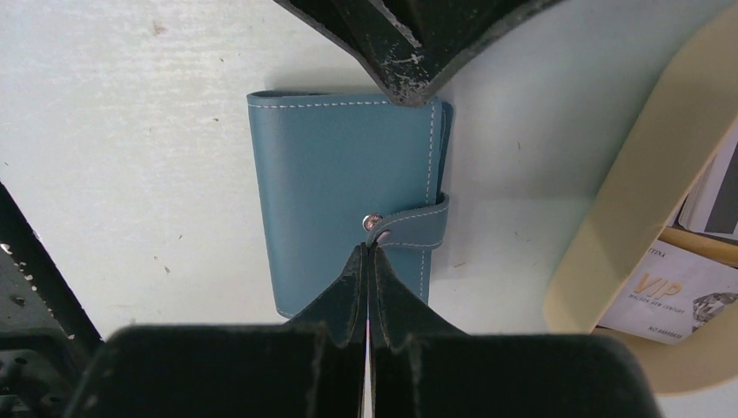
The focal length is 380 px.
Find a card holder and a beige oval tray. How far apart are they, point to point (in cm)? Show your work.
Card holder: pixel (335, 165), depth ~ 14.9 cm
Beige oval tray: pixel (640, 192), depth ~ 14.5 cm
Difference in the image plane ~ 12.0 cm
Depth difference = 14.9 - 14.5 = 0.4 cm
Straight-line distance = sqrt(difference in the image plane**2 + depth difference**2) = sqrt(12.0**2 + 0.4**2) = 12.0 cm
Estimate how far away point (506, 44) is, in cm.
14.0
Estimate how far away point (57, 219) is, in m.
0.17
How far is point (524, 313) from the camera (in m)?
0.22
